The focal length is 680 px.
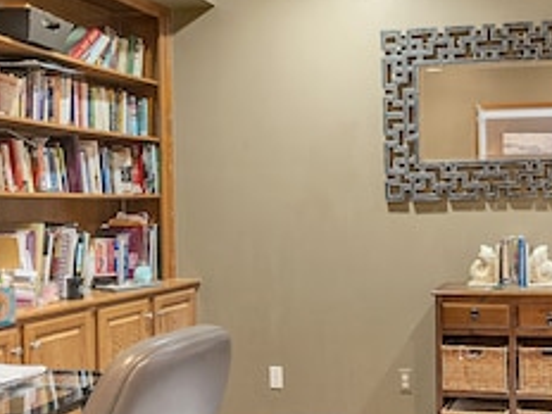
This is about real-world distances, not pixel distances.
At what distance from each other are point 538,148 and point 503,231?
18.1 inches

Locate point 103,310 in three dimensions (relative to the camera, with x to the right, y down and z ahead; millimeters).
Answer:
(-705, 462, 3293)

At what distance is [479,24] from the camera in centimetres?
332

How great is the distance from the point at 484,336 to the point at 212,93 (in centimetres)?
201

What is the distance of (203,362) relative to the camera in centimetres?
147

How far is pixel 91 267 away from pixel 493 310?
1883mm

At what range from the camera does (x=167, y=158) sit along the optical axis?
13.2 feet

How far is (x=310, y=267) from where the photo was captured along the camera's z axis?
147 inches

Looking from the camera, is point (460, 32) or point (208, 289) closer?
point (460, 32)

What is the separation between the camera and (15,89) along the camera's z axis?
3.18 metres

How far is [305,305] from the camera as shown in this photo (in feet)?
12.3

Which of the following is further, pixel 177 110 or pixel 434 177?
pixel 177 110

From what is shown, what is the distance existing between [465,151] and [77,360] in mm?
1978

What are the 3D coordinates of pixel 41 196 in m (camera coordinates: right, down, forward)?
(-0.93, -0.04, 3.24)

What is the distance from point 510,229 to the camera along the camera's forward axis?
326 cm

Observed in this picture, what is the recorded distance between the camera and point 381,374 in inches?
139

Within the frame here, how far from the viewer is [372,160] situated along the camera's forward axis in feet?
11.7

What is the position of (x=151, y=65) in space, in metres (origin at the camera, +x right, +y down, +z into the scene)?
(-0.62, -0.77, 4.08)

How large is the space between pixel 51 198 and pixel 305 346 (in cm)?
141

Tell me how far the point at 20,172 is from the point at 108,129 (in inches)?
23.0
